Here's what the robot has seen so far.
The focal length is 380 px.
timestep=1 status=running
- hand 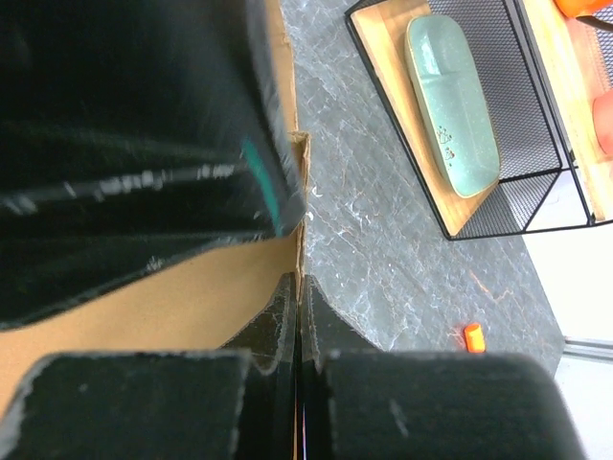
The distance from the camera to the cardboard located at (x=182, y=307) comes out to 189 millimetres.
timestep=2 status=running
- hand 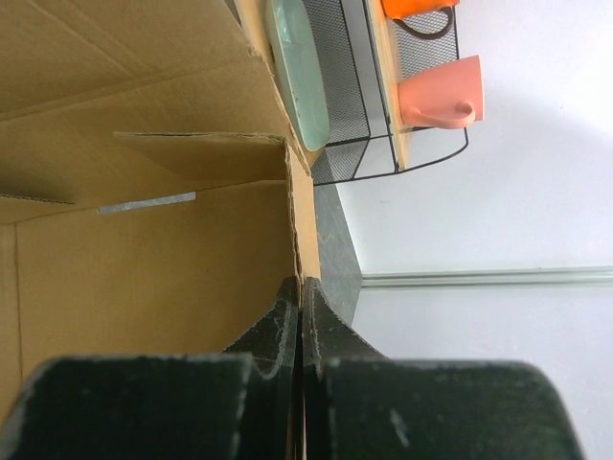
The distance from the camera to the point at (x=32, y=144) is 148 millimetres.
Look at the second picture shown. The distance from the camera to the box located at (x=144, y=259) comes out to 184 millimetres.
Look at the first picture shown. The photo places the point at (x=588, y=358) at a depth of 666 millimetres.
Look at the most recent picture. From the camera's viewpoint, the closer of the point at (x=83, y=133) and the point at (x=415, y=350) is the point at (x=83, y=133).
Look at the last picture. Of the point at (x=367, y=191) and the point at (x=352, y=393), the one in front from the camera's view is the point at (x=352, y=393).
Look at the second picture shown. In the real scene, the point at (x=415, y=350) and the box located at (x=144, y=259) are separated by 660 millimetres, point to point.
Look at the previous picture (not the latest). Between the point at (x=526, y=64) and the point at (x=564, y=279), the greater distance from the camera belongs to the point at (x=564, y=279).
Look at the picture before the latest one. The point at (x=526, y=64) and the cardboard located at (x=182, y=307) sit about 491 millimetres from each other.
